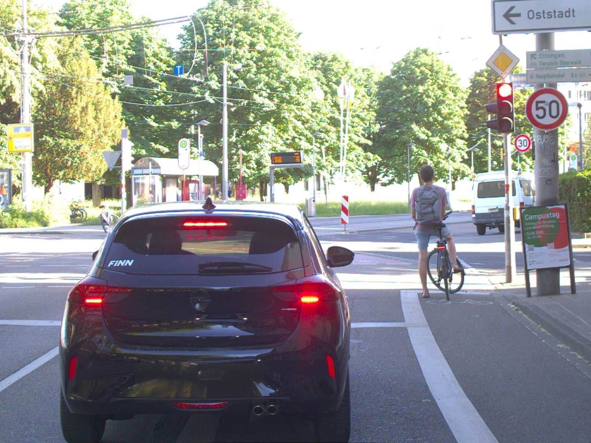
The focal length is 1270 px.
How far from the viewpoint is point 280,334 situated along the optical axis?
6.97 metres

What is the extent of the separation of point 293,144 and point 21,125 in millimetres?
25007

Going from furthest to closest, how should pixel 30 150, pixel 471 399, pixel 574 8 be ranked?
pixel 30 150, pixel 574 8, pixel 471 399

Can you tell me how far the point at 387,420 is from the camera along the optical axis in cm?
849

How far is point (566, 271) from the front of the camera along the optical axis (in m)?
23.4

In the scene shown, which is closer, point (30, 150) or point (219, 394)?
point (219, 394)

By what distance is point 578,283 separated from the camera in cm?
2036

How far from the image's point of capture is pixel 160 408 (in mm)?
6911

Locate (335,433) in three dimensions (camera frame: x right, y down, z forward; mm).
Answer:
(227, 1199, 7197)

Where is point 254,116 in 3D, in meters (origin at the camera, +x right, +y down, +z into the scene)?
(-2.49, -6.32, 76.79)

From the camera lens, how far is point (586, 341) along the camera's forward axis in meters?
12.0

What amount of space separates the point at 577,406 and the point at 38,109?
48700 mm

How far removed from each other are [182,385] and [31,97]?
5356 cm

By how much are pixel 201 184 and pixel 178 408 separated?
56.8 metres

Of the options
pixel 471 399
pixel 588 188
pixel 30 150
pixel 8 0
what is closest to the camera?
pixel 471 399

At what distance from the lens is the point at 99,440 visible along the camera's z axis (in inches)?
289

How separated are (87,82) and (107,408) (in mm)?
57923

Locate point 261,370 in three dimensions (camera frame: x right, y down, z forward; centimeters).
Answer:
(-19, 80, 689)

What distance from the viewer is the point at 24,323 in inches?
560

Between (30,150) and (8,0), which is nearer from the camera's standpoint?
(30,150)

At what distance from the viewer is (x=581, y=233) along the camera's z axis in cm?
3735

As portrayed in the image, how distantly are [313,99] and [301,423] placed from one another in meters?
68.1

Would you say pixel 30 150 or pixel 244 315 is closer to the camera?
pixel 244 315
